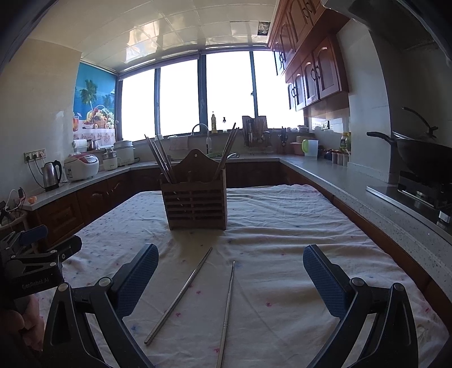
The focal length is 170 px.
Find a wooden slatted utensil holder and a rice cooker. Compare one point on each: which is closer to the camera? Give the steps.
Wooden slatted utensil holder: pixel (195, 202), depth ~ 38.1 cm
Rice cooker: pixel (80, 166), depth ~ 96.2 cm
Depths: 38.1 < 96.2
Answer: wooden slatted utensil holder
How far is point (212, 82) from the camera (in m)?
1.891
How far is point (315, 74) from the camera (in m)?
0.925
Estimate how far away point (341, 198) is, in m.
0.450
